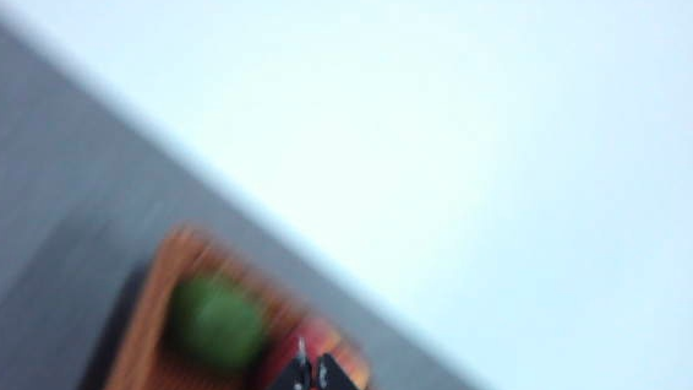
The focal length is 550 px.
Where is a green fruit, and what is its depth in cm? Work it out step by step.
Pixel: (218, 328)
Opposite edges: (197, 361), (234, 286)
Size in the image = sqrt((234 - 197)^2 + (361 - 286)^2) = 84 px
Actual size ≈ 5.4 cm
Distance = focal length * actual size / size in the image = 550 * 5.4 / 84 = 35.4 cm
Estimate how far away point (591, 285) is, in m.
0.801
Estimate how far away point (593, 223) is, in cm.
76.8
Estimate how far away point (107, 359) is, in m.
0.319
